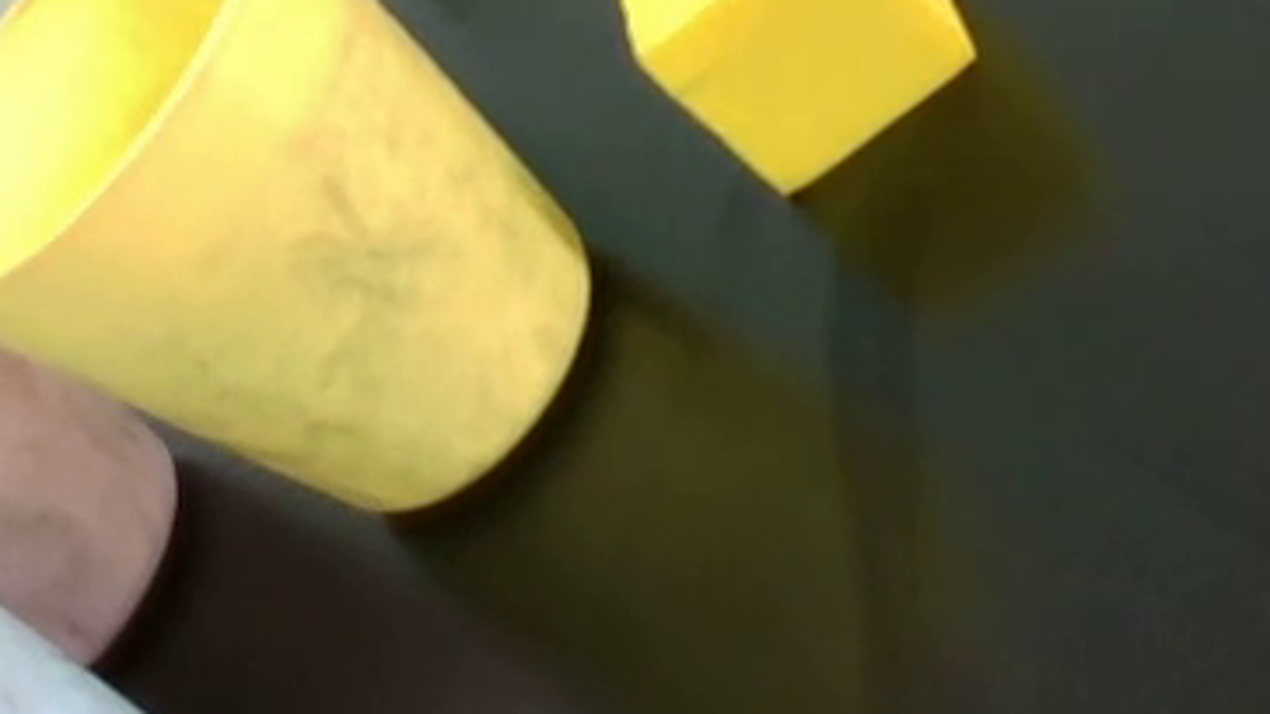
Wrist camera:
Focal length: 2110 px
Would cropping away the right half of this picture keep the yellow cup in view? Yes.
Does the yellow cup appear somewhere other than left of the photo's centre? No.
